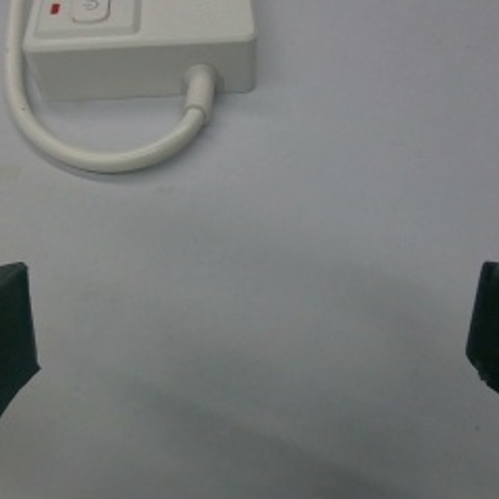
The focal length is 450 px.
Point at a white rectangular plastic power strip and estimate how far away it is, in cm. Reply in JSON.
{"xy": [111, 48], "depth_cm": 16.3}
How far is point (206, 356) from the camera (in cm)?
13.0
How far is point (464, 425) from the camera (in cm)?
11.9
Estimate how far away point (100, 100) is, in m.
0.181
